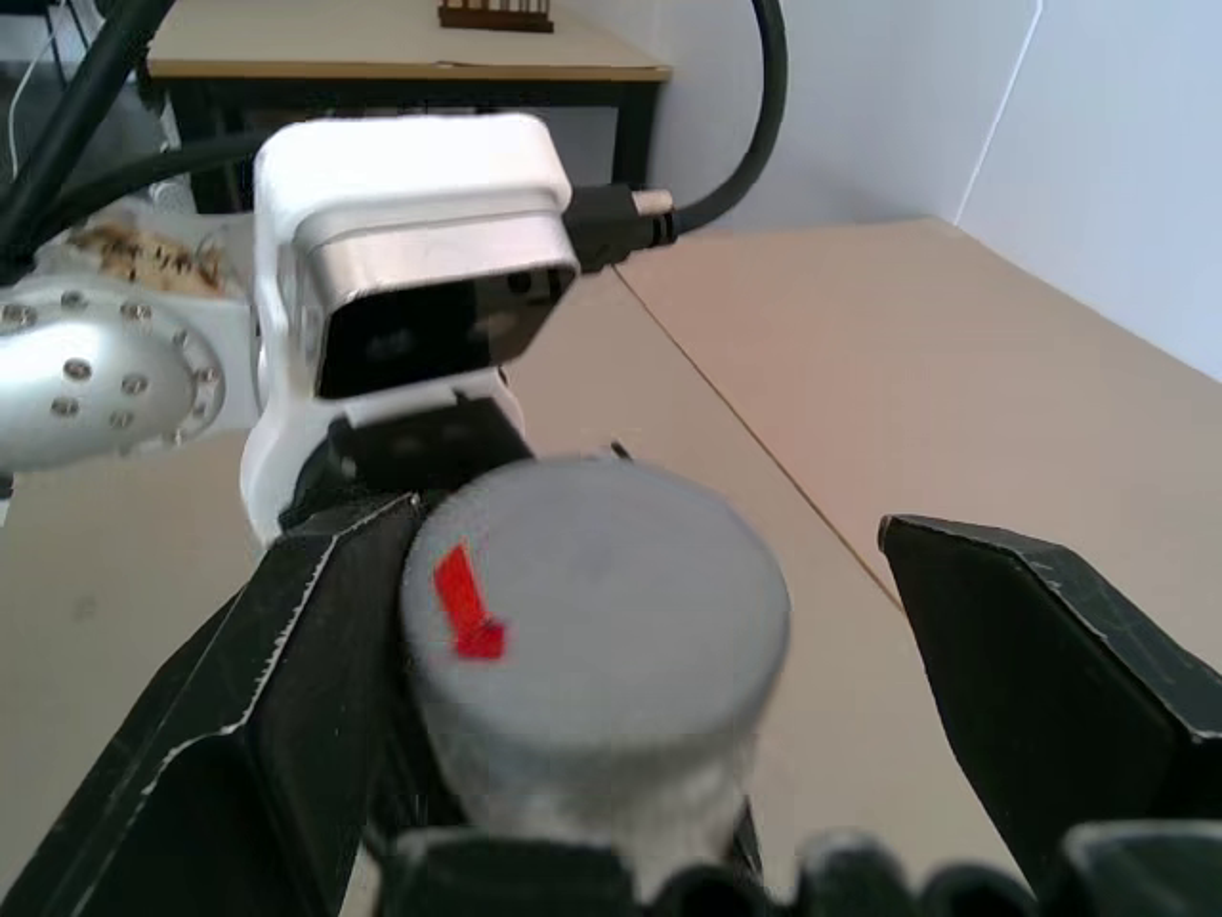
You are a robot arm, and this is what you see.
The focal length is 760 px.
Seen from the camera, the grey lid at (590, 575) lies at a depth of 8.7 cm.
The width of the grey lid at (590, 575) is 4.4 cm.
